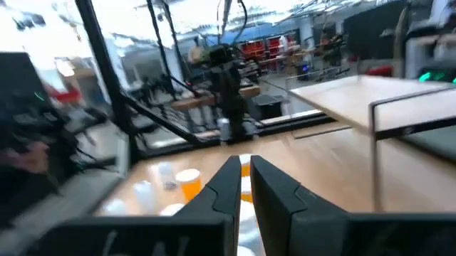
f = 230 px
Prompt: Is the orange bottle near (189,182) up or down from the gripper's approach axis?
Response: down

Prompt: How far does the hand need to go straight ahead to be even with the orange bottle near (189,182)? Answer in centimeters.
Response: 27.5 cm

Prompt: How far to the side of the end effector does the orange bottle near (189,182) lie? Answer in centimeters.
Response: 8.2 cm left

